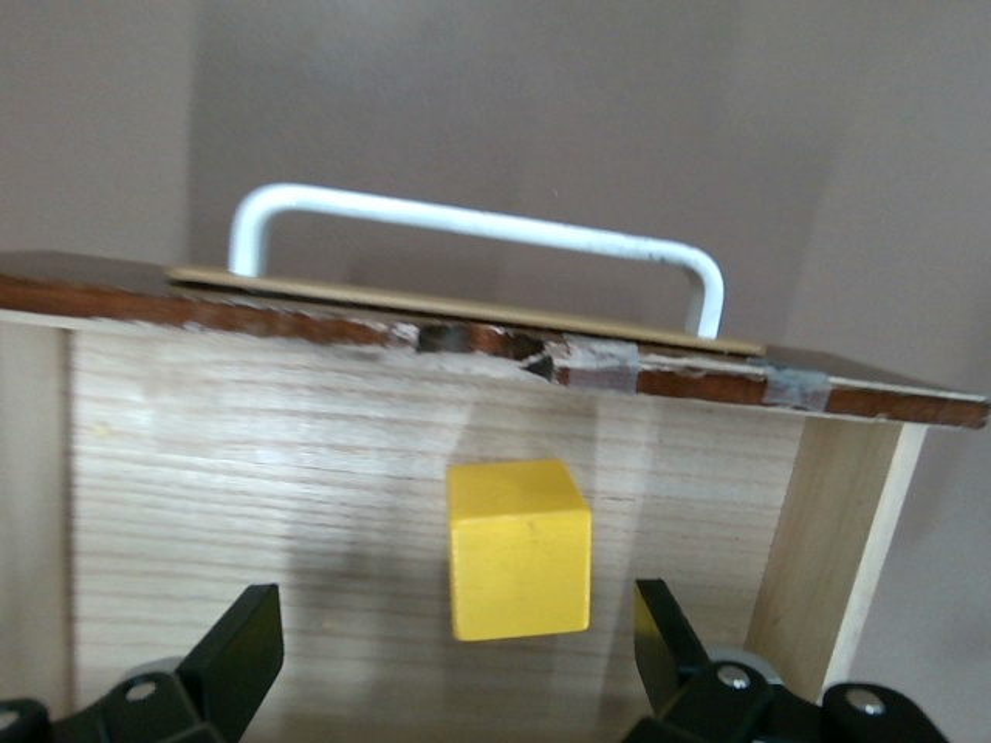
Q: If this image were projected onto a thin translucent screen, which side of the handle would the yellow block located at [517, 514] seem to be on, left or right, to someone standing behind the screen?
A) right
B) left
A: B) left
Q: Which side of the handle do I nudge, right or left, so it ends up closer to the middle of the image?
A) right
B) left
A: B) left
